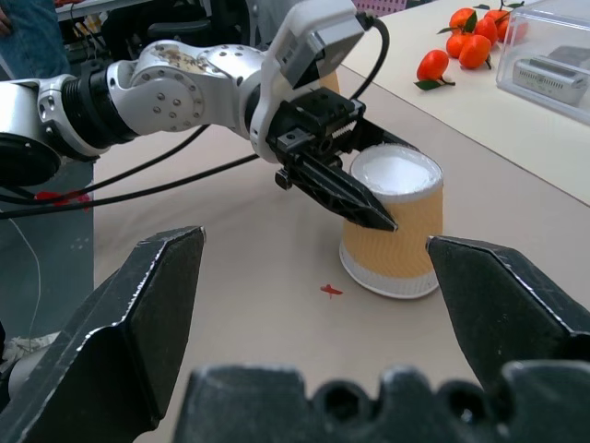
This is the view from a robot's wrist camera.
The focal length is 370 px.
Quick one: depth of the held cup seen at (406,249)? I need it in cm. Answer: 23.2 centimeters
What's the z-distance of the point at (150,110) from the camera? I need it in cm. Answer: 28.0 centimeters
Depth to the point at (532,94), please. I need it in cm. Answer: 42.5 centimeters
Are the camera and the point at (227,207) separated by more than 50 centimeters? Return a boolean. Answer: false
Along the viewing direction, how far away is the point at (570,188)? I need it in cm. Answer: 31.2 centimeters
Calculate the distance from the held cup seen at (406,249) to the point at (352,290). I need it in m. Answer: 0.053 meters
